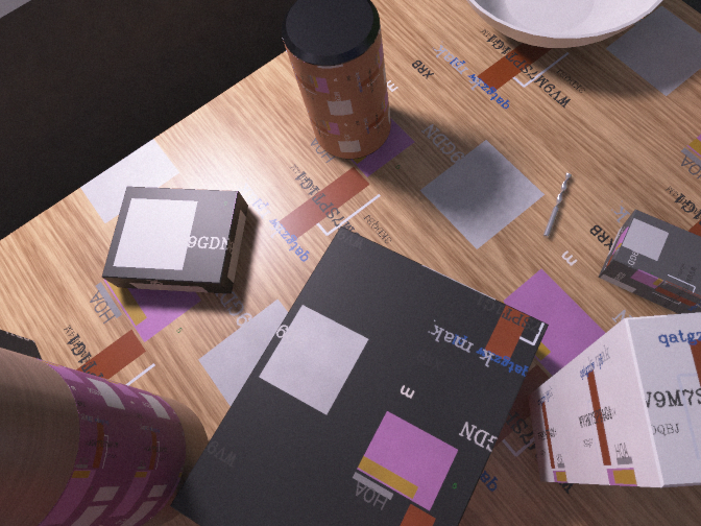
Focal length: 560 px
I want to know how far the box @ (176, 240) is from the camera.
A: 43.4 cm
B: 22.6 cm
C: 83.2 cm
=> A
Checking: how far is the box @ (176, 240) from the spot at (392, 389)?
A: 5.4 cm
B: 10.6 cm
C: 20.6 cm
D: 2.8 cm
=> C
the depth at the spot at (438, 282)?
A: 17.2 cm
B: 36.0 cm
C: 8.2 cm
=> B
what is distance of the spot at (336, 265) to the camera
A: 17.0 cm
B: 37.4 cm
=> B
So how far away from us is the spot at (49, 72) in this picture?
A: 70.6 cm
B: 47.1 cm
C: 105.8 cm
D: 158.6 cm
=> B
Estimate the distance from the camera to the spot at (392, 389).
A: 15.0 cm
B: 51.0 cm
C: 22.6 cm
D: 33.9 cm
=> D
Need depth of the spot at (151, 238) from the camera.
A: 43.7 cm
B: 22.9 cm
=> A
Which is the more distant of the spot at (392, 76) and the spot at (13, 26)?
A: the spot at (13, 26)
B: the spot at (392, 76)
=> B
